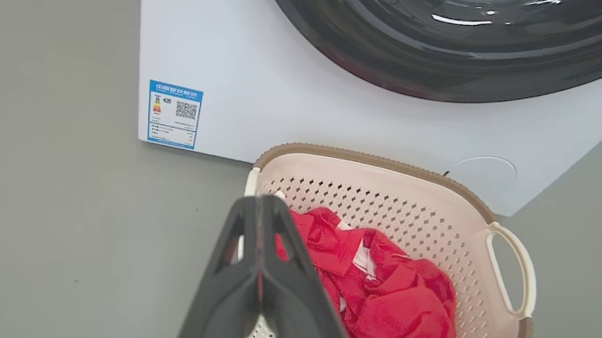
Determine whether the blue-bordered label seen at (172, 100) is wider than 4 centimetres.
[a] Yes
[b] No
[a] Yes
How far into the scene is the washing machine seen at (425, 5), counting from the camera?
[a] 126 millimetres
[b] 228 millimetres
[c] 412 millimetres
[c] 412 millimetres
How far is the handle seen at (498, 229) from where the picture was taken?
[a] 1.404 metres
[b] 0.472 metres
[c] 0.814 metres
[b] 0.472 metres
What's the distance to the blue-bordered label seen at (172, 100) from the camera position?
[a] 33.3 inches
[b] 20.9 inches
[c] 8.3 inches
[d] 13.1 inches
[b] 20.9 inches
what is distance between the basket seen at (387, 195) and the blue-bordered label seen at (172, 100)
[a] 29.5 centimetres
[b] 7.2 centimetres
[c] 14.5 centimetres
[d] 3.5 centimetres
[a] 29.5 centimetres
